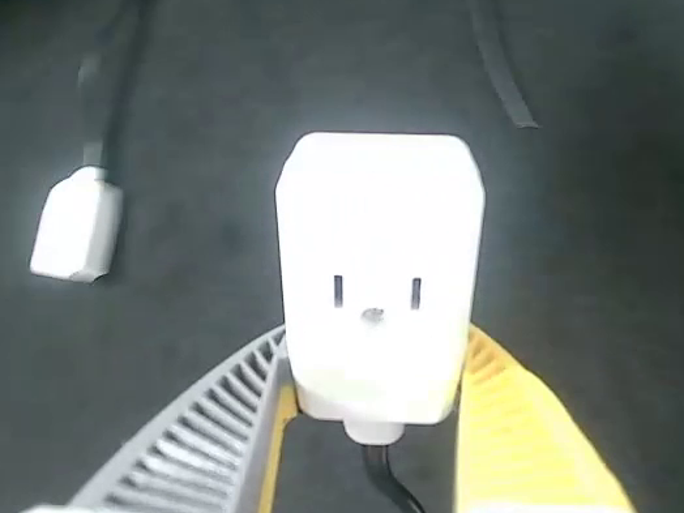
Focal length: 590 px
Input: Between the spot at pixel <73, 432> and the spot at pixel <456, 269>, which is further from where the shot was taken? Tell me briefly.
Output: The more distant is the spot at pixel <73, 432>.
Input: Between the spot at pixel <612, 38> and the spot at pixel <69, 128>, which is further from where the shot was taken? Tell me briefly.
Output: The more distant is the spot at pixel <69, 128>.
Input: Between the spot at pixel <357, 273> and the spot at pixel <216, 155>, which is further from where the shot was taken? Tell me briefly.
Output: The more distant is the spot at pixel <216, 155>.
